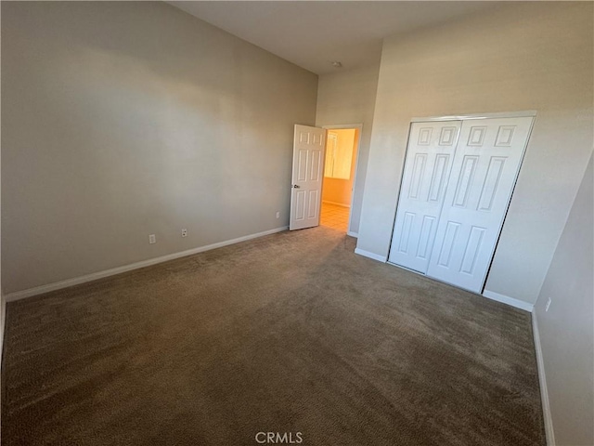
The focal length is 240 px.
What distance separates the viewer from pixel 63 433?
50.2 inches

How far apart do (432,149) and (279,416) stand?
10.4 ft

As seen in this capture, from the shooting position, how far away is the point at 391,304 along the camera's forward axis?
2604 mm

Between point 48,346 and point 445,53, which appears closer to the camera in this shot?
point 48,346

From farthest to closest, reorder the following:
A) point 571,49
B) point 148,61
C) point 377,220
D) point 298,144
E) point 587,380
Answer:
point 298,144, point 377,220, point 148,61, point 571,49, point 587,380

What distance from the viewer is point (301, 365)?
1769 millimetres

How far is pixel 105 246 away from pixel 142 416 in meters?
2.08

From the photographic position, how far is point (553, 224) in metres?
2.40

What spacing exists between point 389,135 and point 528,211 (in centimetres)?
178

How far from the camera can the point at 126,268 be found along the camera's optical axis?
296cm

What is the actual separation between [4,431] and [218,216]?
2842mm

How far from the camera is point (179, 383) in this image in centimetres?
158

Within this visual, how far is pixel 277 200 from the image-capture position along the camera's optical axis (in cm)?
471

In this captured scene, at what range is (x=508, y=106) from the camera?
2.49 meters

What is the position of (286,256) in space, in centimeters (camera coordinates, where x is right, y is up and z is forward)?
(-16, -51, 366)

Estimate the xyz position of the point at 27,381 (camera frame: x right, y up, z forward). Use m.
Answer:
(-1.71, -1.00, 1.54)

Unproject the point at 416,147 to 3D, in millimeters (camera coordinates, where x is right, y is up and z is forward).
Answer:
(1555, 986, 3160)

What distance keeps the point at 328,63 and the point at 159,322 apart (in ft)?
14.8

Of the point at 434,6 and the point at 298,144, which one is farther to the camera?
the point at 298,144

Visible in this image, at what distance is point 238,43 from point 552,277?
15.1 ft

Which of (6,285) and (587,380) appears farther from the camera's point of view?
(6,285)

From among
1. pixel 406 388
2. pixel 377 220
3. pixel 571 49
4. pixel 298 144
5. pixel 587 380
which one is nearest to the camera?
pixel 587 380

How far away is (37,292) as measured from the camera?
2.40 meters
